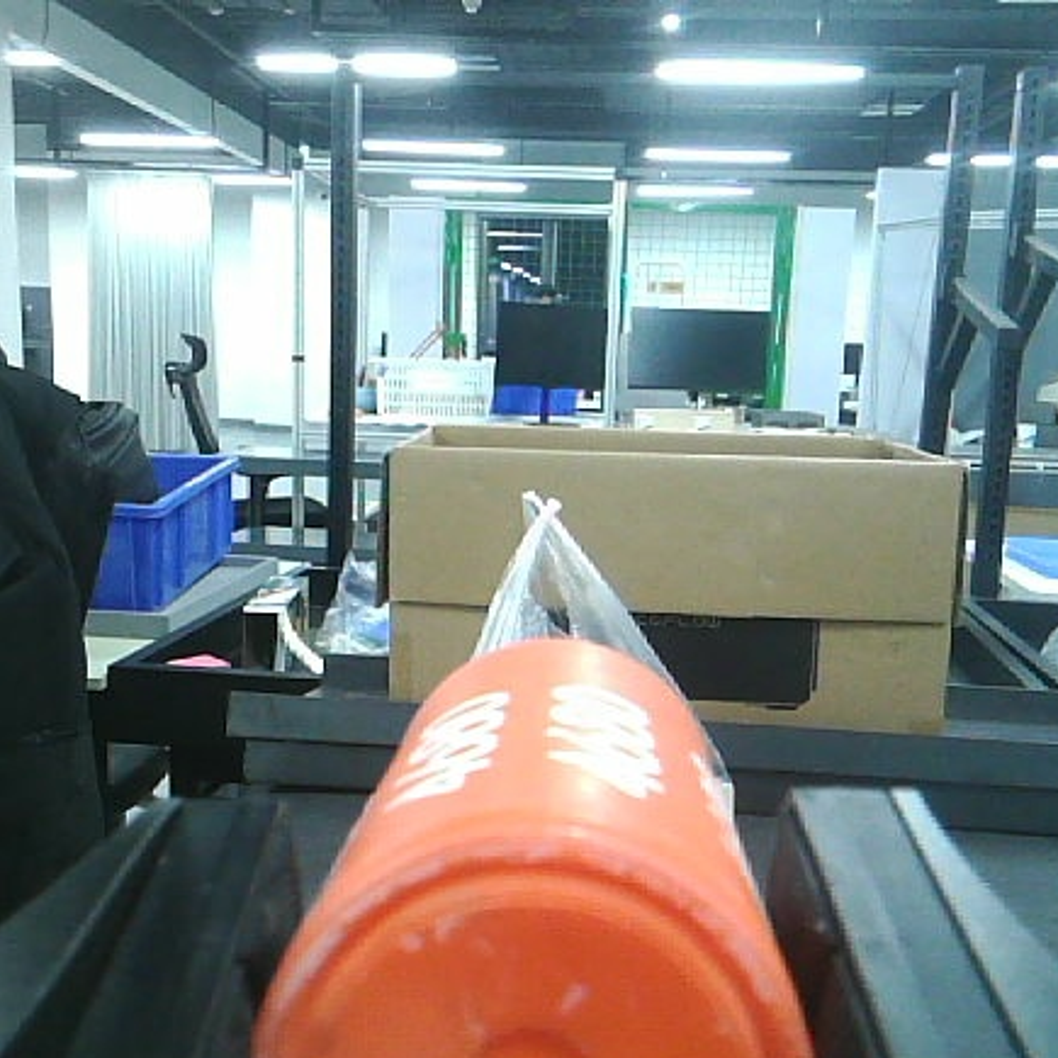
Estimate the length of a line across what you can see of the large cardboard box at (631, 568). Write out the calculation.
Real size ≈ 45.4 cm
Opposite edges: (387, 554), (958, 588)
Size in the image = sqrt((958 - 387)^2 + (588 - 554)^2) = 572 px
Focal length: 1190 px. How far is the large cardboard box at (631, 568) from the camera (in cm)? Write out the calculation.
Distance = focal length * real size / size in the image = 1190 * 45.4 / 572 = 94.5 cm
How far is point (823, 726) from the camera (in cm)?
97.5
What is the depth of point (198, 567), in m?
1.695
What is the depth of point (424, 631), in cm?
96.8
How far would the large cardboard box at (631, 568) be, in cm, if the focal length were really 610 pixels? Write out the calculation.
Distance = focal length * real size / size in the image = 610 * 45.4 / 572 = 48.4 cm
